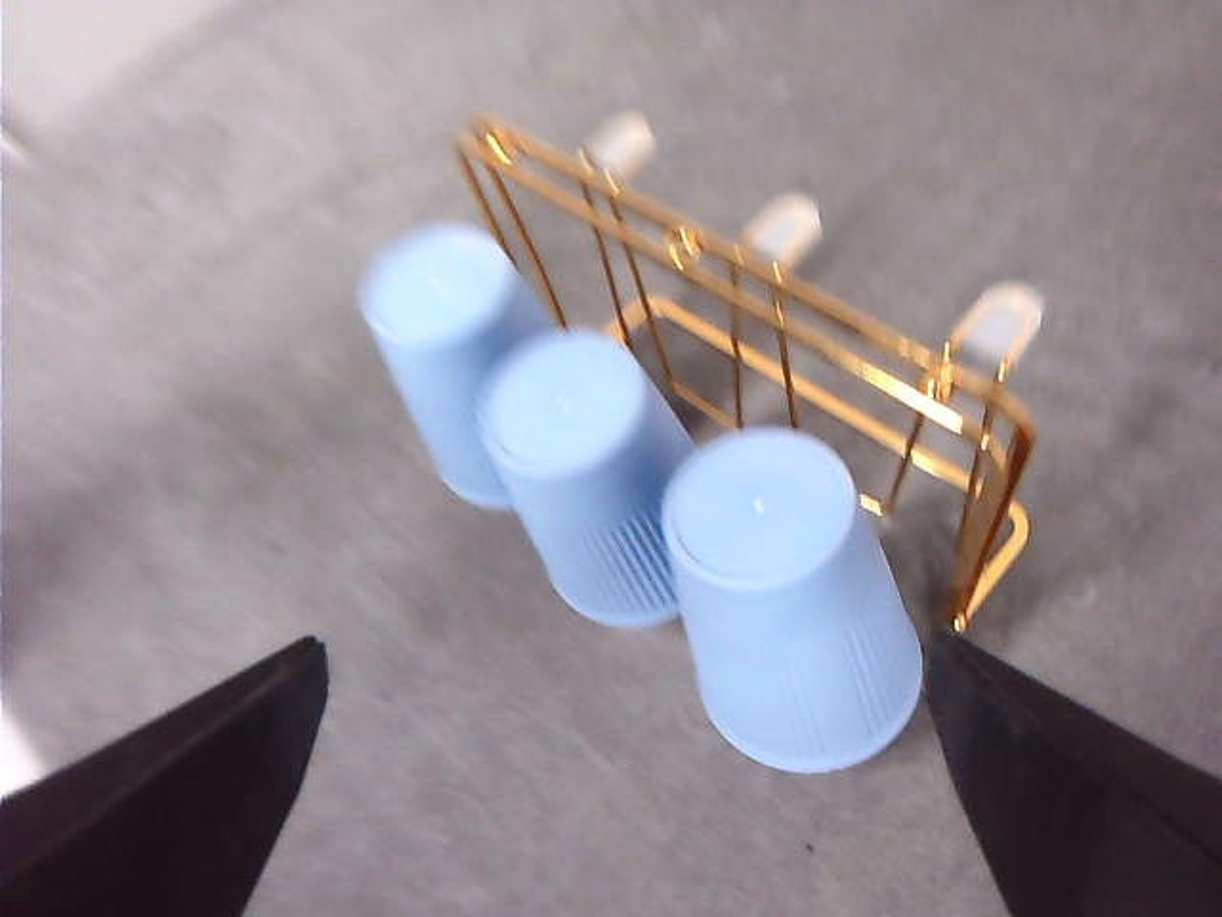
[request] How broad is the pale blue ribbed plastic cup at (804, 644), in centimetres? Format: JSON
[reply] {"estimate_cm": 6.5}
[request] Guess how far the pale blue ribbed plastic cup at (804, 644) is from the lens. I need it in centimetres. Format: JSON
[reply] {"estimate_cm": 25.4}
